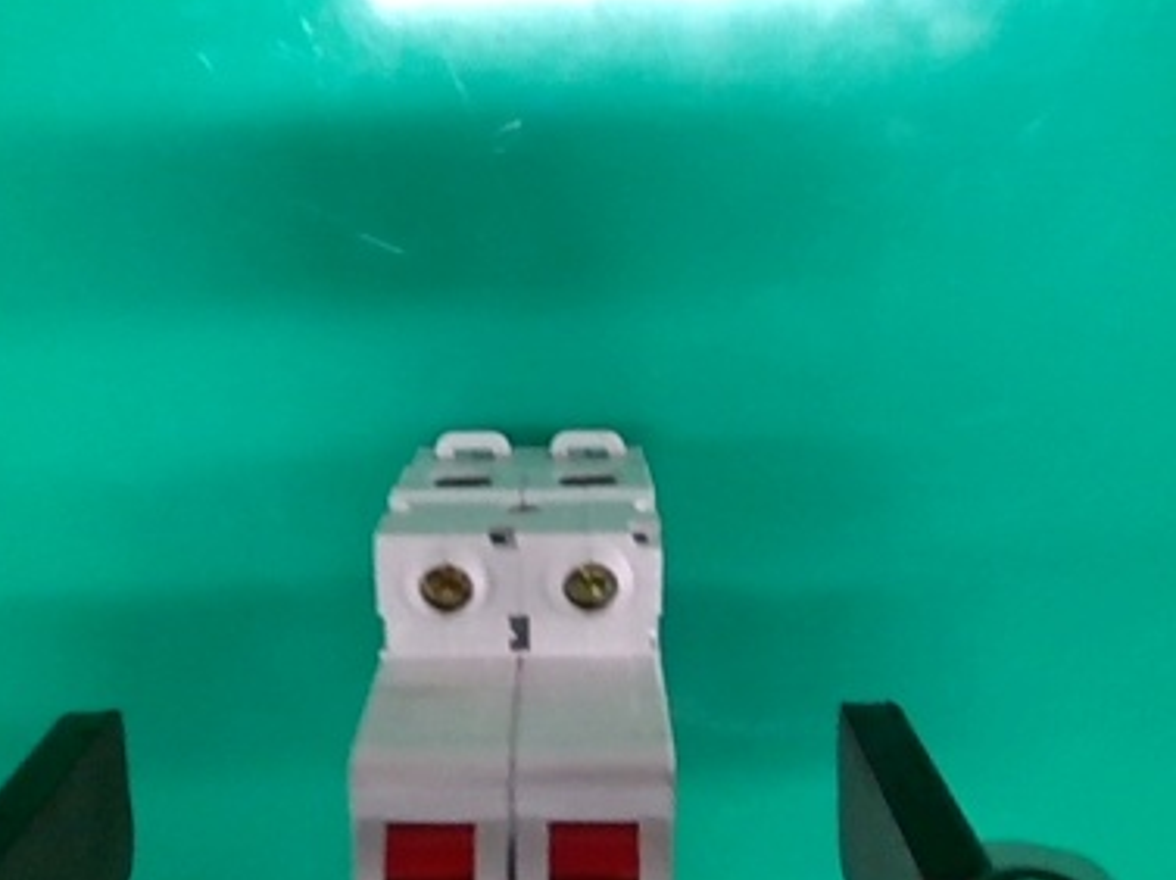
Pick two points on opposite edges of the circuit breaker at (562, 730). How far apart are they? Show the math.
True size ≈ 3.5 cm
Opposite edges: (360, 730), (672, 730)
Size in the image = 672 − 360 = 312 px
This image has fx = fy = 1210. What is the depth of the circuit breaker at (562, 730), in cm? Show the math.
Distance = focal length × true size / size in the image = 1210 × 3.5 / 312 = 13.6 cm
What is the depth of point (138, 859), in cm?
20.6
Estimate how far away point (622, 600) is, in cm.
15.0
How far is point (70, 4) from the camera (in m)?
0.181
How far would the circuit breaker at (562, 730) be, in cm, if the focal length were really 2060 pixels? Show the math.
Distance = focal length × true size / size in the image = 2060 × 3.5 / 312 = 23.1 cm
